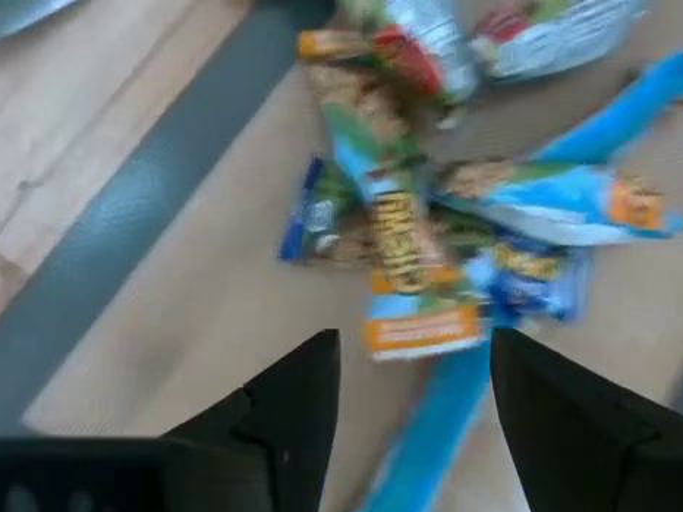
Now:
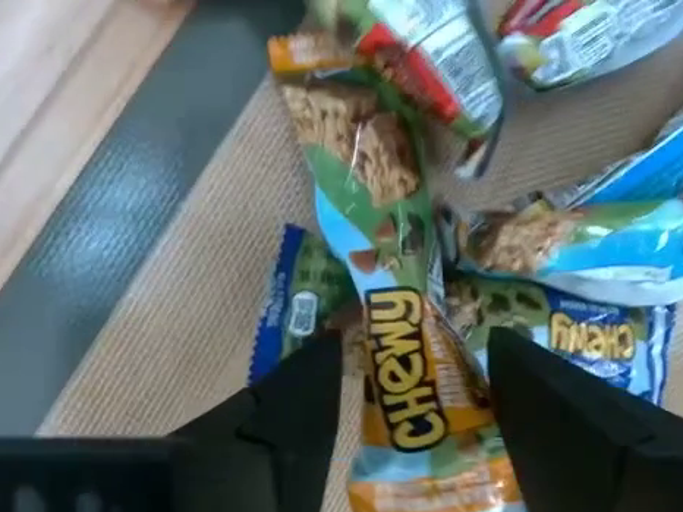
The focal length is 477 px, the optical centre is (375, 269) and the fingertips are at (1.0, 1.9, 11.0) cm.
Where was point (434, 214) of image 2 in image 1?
[419, 156]
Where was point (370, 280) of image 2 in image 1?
[377, 187]
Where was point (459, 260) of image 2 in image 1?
[434, 191]
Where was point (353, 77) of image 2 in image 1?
[365, 60]
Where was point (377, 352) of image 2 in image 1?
[381, 231]
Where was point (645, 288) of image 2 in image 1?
[566, 227]
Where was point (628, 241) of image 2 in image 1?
[553, 189]
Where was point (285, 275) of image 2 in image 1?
[307, 190]
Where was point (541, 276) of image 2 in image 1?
[488, 205]
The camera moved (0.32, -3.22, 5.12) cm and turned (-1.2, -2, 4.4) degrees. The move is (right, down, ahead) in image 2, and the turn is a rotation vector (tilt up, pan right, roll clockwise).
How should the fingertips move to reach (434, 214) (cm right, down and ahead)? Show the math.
Match in image 1: (419, 156)
Lens distortion: small
Corrected for the turn = (419, 156) rotated by (1.2, 2, -4.4) degrees = (427, 141)
Shift in y = 141 - 214 = -73 px
Pixels from centre = 141 - 269 = -128 px
Depth = (focal length × move down - pixels from centre × move ahead) / shift = (477 × (-3.22) - (-128) × 5.12) / (-73) = (-1535.94 - (-655.36)) / (-73) = -880.58 / (-73) = 12.1 cm
Right of the camera = (x - centre x) × depth / focal length = (434 - 375) × 12.1 / 477 = 1.5 cm
Down from the camera = (y - centre y) × depth / focal length = (214 - 269) × 12.1 / 477 = -1.4 cm
From the fingertips = (right, down, depth) - fingertips = (1.5, -1.4, 12.1) - (1.0, 1.9, 11.0) = (0.5, -3.3, 1.1) cm
Would closing now pinch that exact spot? no
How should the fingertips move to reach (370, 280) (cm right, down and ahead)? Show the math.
Match in image 1: (377, 187)
Lens distortion: small
Corrected for the turn = (377, 187) rotated by (1.2, 2, -4.4) degrees = (387, 176)
Shift in y = 176 - 280 = -104 px
Pixels from centre = 176 - 269 = -93 px
Depth = (focal length × move down - pixels from centre × move ahead) / shift = (477 × (-3.22) - (-93) × 5.12) / (-104) = (-1535.94 - (-476.16)) / (-104) = -1059.78 / (-104) = 10.2 cm
Right of the camera = (x - centre x) × depth / focal length = (370 - 375) × 10.2 / 477 = -0.1 cm
Down from the camera = (y - centre y) × depth / focal length = (280 - 269) × 10.2 / 477 = 0.2 cm
From the fingertips = (right, down, depth) - fingertips = (-0.1, 0.2, 10.2) - (1.0, 1.9, 11.0) = (-1.1, -1.7, -0.8) cm
Would closing now pinch that exact spot? no
